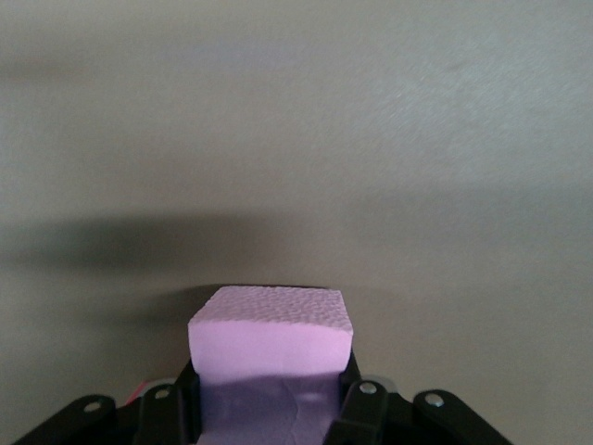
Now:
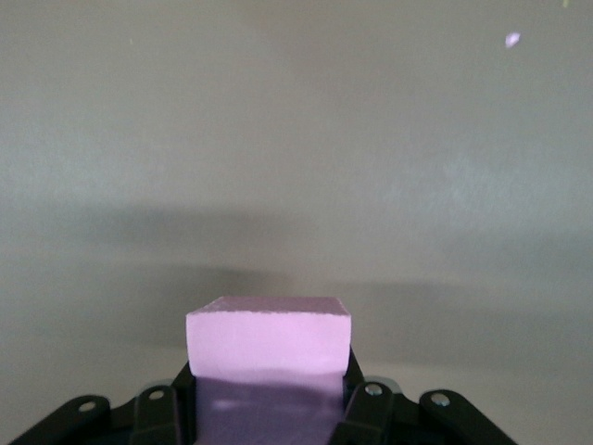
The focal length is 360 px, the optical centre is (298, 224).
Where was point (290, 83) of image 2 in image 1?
out of view
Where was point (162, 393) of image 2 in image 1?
on the gripper
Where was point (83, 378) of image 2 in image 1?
[166, 99]
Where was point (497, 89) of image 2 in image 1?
out of view
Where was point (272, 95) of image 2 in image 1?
out of view
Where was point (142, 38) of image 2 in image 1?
out of view
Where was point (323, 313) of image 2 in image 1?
moved
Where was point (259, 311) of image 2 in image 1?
moved
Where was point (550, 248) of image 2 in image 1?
out of view
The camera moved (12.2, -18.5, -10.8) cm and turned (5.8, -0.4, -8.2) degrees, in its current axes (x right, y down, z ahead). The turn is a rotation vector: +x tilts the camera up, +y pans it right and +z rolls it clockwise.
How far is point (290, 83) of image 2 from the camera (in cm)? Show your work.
Same point in image 1: out of view, so can't triangulate
Estimated depth ≈ 28.2 cm
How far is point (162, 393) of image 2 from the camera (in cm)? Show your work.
Same point in image 1: it moves with the camera, so can't triangulate
Estimated depth ≈ 11.3 cm
